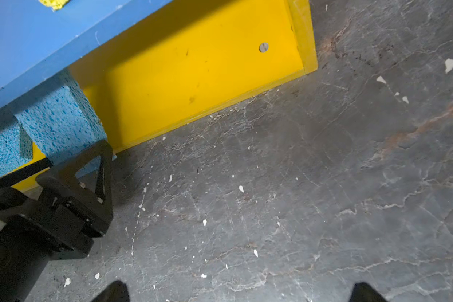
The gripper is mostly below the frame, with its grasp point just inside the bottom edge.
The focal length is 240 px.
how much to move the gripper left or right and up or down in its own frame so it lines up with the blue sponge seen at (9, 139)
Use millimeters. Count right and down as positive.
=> [-336, 52]
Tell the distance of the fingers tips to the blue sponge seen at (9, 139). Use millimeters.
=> 425
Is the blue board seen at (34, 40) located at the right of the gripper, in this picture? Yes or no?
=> No
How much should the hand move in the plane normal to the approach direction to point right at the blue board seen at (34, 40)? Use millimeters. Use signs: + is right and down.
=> [-132, -78]
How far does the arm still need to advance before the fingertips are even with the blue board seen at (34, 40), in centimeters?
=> 10.3
